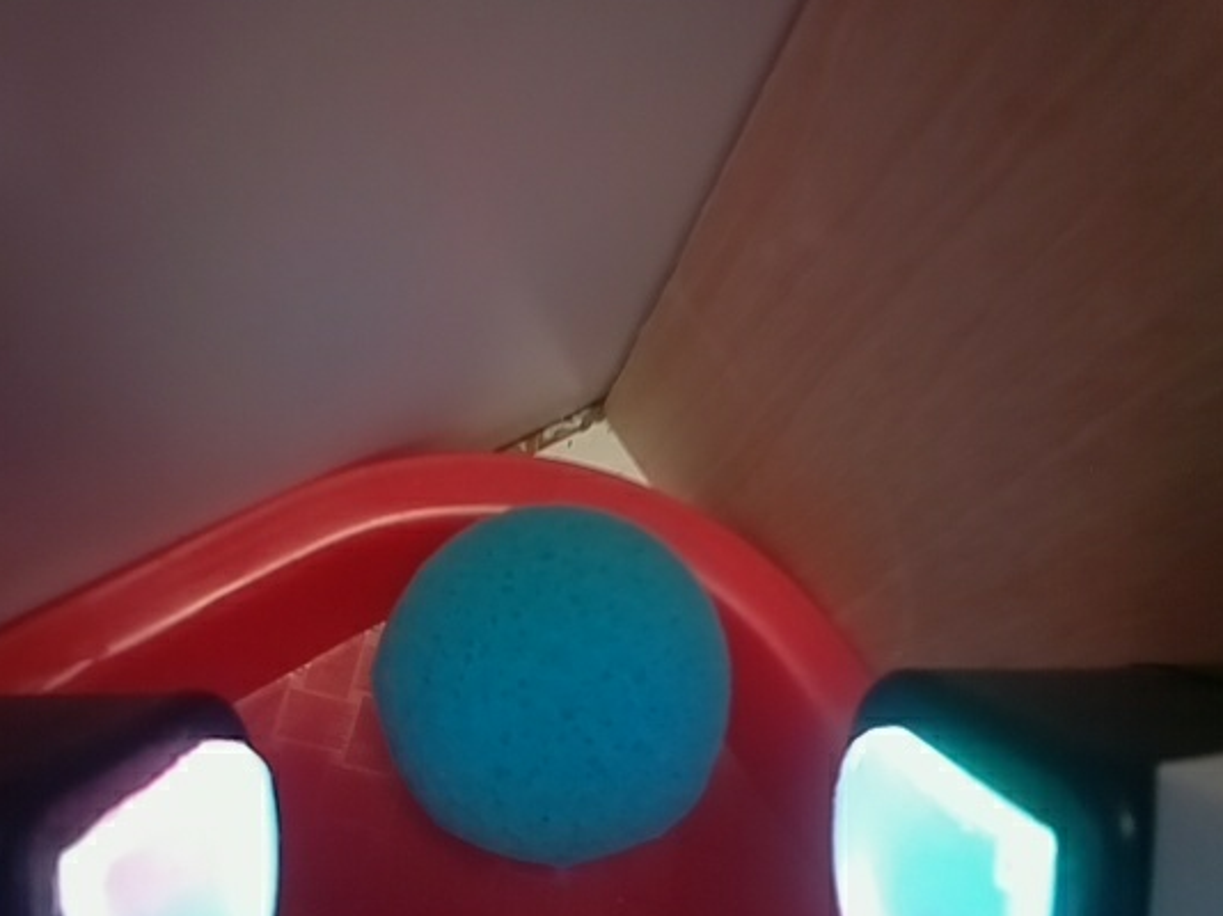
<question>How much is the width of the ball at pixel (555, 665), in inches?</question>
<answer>1.6 in.</answer>
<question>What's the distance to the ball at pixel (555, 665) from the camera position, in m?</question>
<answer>0.081 m.</answer>
